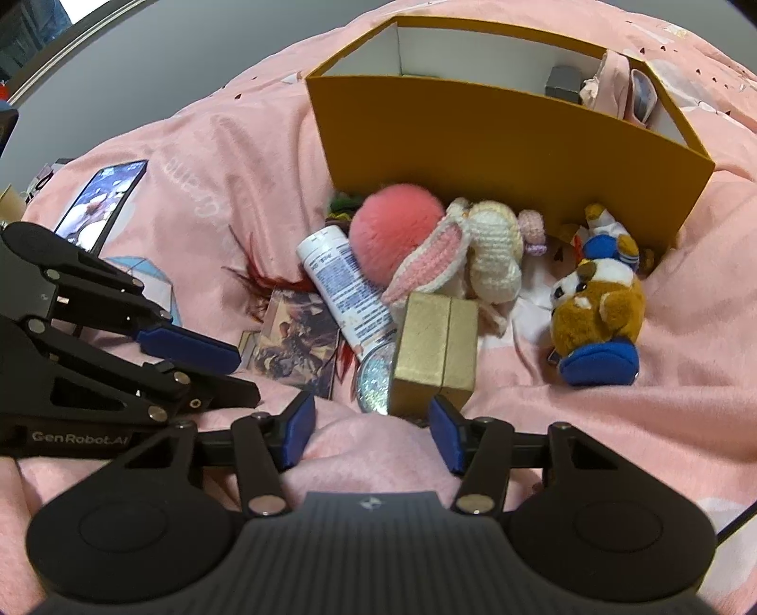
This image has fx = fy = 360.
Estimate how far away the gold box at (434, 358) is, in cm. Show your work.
True size ≈ 4.4 cm
Opposite edges: (394, 353), (476, 365)
Apparent size = √((476 - 394)² + (365 - 353)²) = 83 px
Distance = focal length × true size / apparent size = 360 × 4.4 / 83 = 19.1 cm
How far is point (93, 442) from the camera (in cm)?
7.8
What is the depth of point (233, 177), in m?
0.280
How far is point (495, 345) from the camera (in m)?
0.249
